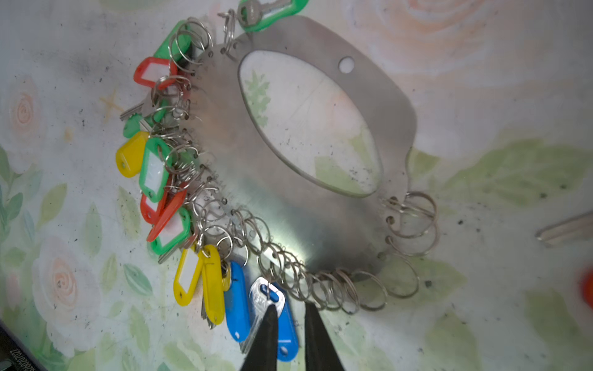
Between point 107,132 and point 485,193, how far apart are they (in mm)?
272

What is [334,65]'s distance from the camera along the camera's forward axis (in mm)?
121

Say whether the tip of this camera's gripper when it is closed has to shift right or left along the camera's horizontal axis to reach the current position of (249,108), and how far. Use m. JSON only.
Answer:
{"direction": "left", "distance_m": 0.026}

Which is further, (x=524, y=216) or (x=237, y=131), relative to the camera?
(x=237, y=131)

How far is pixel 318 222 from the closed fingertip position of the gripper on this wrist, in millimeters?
51

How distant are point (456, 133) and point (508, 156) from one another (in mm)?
24

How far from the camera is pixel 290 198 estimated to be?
0.131 meters

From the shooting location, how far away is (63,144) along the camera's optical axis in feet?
0.663

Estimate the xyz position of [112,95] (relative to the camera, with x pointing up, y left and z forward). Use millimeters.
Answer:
(82, 153, 179)

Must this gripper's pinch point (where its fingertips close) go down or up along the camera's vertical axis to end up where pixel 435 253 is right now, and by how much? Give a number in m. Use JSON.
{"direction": "up", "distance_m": 0.023}

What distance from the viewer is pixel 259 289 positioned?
0.138m

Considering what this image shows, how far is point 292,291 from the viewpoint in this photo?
13.2cm

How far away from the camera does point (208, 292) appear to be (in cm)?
14.0

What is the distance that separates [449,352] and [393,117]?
0.385 feet

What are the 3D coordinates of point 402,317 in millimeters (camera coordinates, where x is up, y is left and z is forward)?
(-61, -61, 113)

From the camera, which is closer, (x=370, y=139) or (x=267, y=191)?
(x=370, y=139)

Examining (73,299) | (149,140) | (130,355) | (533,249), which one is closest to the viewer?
(533,249)

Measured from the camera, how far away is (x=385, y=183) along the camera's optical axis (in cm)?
11.4

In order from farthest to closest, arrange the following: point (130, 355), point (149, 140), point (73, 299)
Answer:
point (73, 299), point (130, 355), point (149, 140)

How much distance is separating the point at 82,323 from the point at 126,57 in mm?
235

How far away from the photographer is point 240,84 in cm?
14.1

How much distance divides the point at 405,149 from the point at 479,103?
37 mm

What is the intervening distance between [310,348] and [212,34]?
0.182 metres

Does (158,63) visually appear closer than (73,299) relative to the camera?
Yes

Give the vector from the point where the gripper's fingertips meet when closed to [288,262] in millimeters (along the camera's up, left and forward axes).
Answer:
(11, 1, 38)

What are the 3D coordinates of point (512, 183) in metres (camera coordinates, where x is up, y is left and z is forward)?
(0.006, -0.104, 0.097)

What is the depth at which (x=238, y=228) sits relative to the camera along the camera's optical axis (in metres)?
0.144
